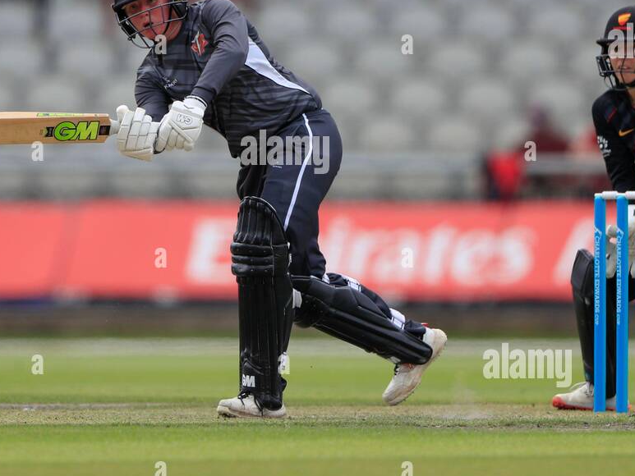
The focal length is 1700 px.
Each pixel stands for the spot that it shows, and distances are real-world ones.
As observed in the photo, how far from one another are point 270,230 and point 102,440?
4.39 ft

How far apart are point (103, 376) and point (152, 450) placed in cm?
477

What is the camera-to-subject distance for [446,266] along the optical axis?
16431mm

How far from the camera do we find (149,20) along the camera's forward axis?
28.0 ft

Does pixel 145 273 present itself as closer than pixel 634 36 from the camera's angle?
No

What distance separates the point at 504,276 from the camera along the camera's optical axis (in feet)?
53.7

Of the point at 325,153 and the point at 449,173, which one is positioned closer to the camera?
the point at 325,153

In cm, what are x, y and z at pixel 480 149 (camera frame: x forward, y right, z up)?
(1822, 175, 95)

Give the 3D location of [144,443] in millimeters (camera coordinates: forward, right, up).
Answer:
(7613, -774, -919)

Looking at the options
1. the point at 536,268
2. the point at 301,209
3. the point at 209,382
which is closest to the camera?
the point at 301,209

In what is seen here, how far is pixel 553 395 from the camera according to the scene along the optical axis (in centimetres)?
1041

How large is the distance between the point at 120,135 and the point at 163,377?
13.1 ft

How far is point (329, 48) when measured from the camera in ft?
63.2

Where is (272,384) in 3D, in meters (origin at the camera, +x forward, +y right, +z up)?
(8.44, -0.22, -0.73)

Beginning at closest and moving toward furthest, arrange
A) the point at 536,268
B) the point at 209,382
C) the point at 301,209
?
the point at 301,209 < the point at 209,382 < the point at 536,268

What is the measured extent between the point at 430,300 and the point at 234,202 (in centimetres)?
213

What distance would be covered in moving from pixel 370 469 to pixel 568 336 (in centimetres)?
895

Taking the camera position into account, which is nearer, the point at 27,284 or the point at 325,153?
the point at 325,153

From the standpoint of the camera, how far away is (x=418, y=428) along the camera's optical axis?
8219mm

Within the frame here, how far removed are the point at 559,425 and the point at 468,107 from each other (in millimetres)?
10598

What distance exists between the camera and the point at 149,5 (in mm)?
8487

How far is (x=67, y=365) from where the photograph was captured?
513 inches

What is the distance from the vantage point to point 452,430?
8168 millimetres
